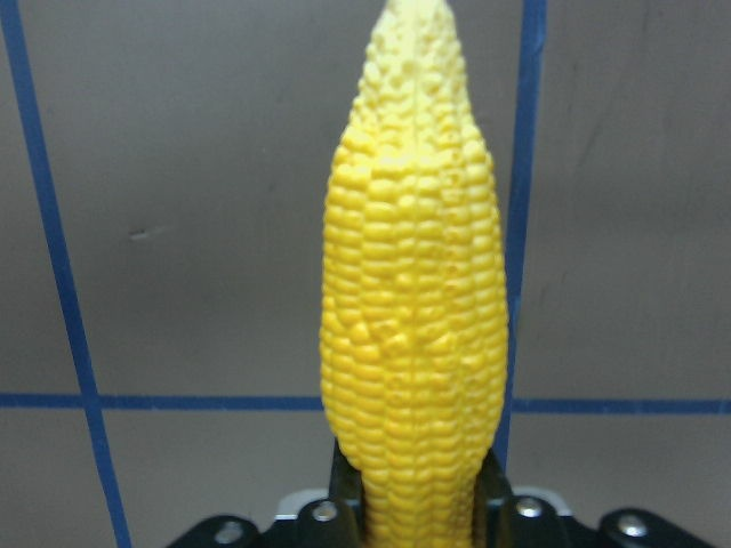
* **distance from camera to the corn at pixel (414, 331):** 11.6 centimetres
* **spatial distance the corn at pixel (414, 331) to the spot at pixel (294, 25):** 17.8 centimetres
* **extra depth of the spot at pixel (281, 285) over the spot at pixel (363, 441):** 14.9 centimetres
